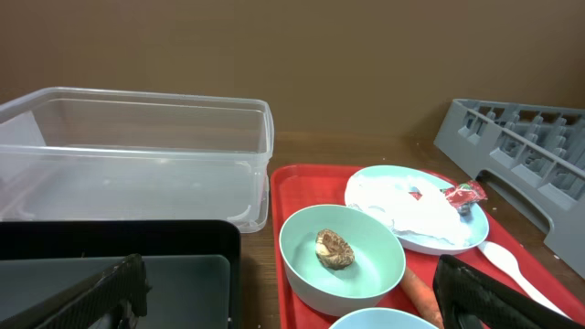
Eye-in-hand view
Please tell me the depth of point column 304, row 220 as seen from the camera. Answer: Around 31.9 cm
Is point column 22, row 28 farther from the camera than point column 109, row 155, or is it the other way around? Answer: Point column 22, row 28
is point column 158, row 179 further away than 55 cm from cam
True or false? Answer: False
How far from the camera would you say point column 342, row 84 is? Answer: Around 59.4 cm
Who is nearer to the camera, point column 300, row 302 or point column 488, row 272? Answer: Point column 300, row 302
